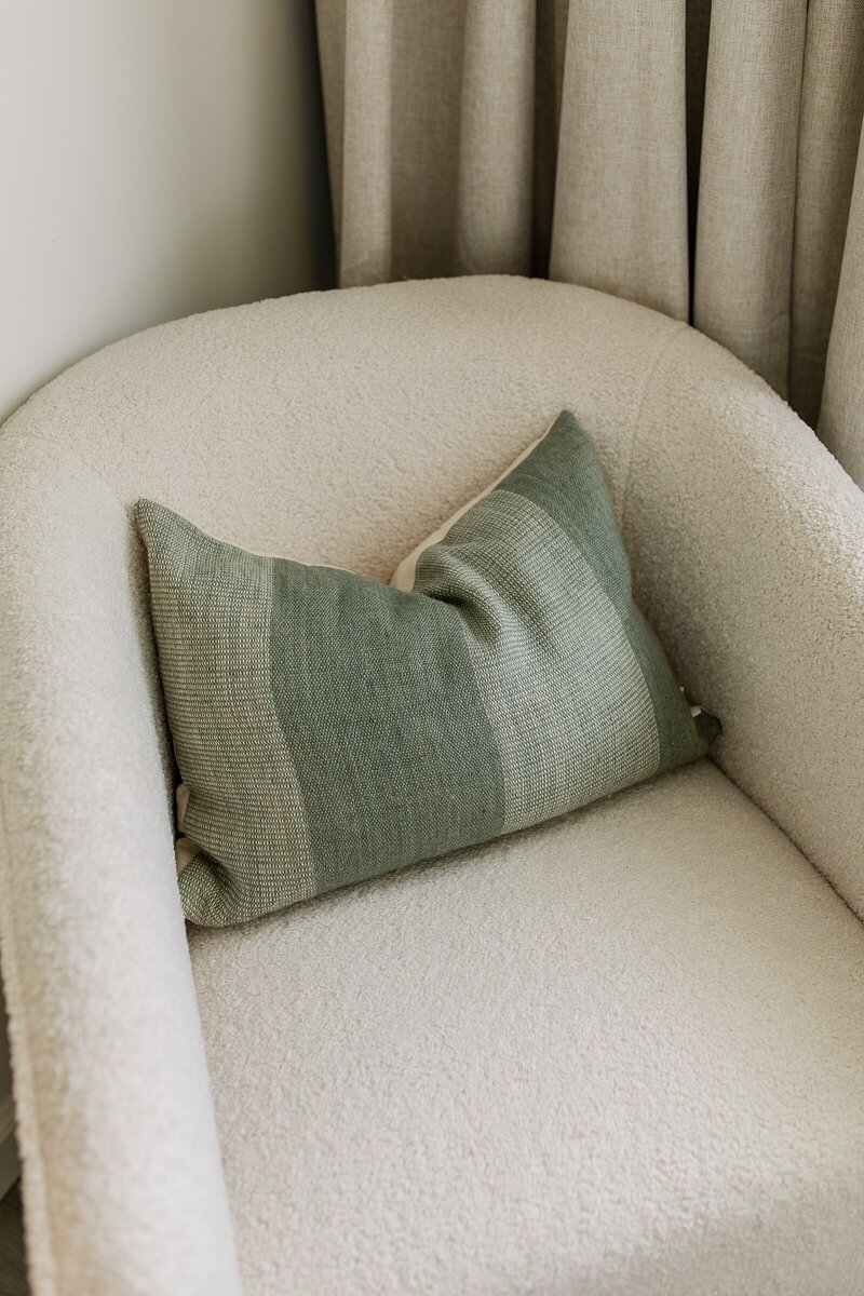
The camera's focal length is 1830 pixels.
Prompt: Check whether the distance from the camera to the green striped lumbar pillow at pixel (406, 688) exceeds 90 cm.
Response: Yes

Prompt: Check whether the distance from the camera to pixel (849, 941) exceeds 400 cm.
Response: No

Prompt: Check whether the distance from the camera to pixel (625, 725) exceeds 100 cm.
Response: Yes

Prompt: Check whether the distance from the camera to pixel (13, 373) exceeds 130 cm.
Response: Yes

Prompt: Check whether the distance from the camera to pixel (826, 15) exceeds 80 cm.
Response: Yes

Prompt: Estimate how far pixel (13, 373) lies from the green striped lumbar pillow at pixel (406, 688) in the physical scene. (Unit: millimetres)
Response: 543

